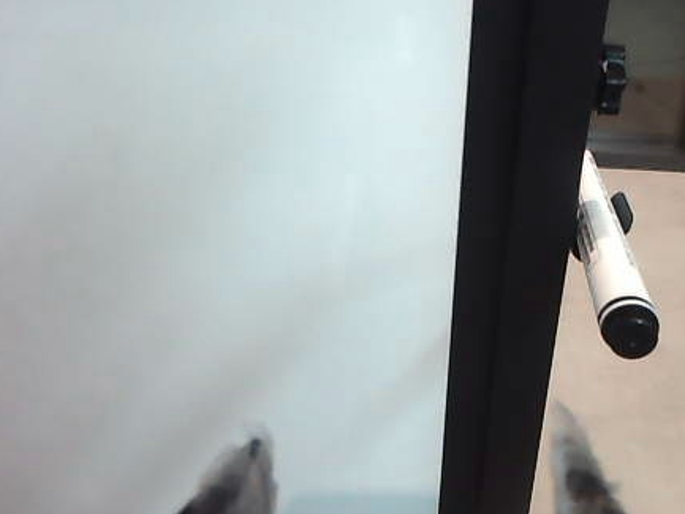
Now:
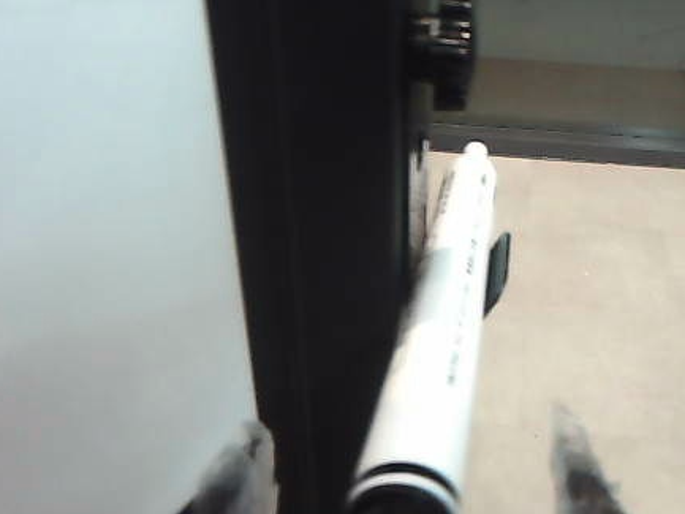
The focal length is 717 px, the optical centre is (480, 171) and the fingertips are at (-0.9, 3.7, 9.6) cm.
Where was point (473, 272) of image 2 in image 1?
[613, 213]
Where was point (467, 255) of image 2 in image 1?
[606, 204]
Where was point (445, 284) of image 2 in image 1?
[605, 218]
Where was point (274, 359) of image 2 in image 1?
[476, 277]
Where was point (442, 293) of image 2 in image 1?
[606, 223]
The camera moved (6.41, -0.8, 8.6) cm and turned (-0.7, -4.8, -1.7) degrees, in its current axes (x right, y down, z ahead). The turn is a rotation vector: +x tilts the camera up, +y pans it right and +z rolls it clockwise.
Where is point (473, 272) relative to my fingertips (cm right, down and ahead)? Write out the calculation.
In image 1: (613, 213)
Lens distortion: small
With the camera's turn undone = (613, 213) rotated by (0.7, 4.8, 1.7) degrees = (675, 210)
Shift in x = 675 - 473 = 202 px
Pixels from centre = 675 - 480 = 195 px
Depth = (focal length · move right - pixels from centre · move ahead) / shift = (717 · 6.41 - 195 · 8.6) / 202 = (4595.97 - 1677) / 202 = 2918.97 / 202 = 14.5 cm
Right of the camera = (x - centre x) · depth / focal length = (473 - 480) · 14.5 / 717 = -0.1 cm
Down from the camera = (y - centre y) · depth / focal length = (272 - 171) · 14.5 / 717 = 2.0 cm
From the fingertips = (right, down, depth) - fingertips = (-0.1, 2.0, 14.5) - (-0.9, 3.7, 9.6) = (0.8, -1.7, 4.9) cm
Between the fingers? no
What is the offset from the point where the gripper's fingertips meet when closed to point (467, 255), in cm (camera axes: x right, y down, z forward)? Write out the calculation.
In image 1: (606, 204)
Lens distortion: small
With the camera's turn undone = (606, 204) rotated by (0.7, 4.8, 1.7) degrees = (668, 200)
Shift in x = 668 - 467 = 201 px
Pixels from centre = 668 - 480 = 188 px
Depth = (focal length · move right - pixels from centre · move ahead) / shift = (717 · 6.41 - 188 · 8.6) / 201 = (4595.97 - 1616.8) / 201 = 2979.17 / 201 = 14.8 cm
Right of the camera = (x - centre x) · depth / focal length = (467 - 480) · 14.8 / 717 = -0.3 cm
Down from the camera = (y - centre y) · depth / focal length = (255 - 171) · 14.8 / 717 = 1.7 cm
From the fingertips = (right, down, depth) - fingertips = (-0.3, 1.7, 14.8) - (-0.9, 3.7, 9.6) = (0.6, -2.0, 5.2) cm
Between the fingers? no
